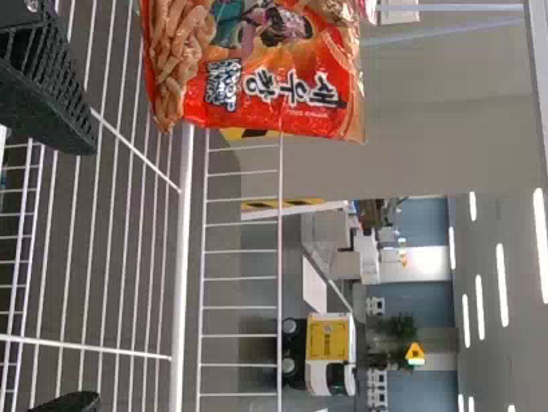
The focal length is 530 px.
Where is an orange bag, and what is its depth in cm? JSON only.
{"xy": [248, 51], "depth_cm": 46.6}
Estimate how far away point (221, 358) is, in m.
1.174
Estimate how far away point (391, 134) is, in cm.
176.3
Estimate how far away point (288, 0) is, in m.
0.490
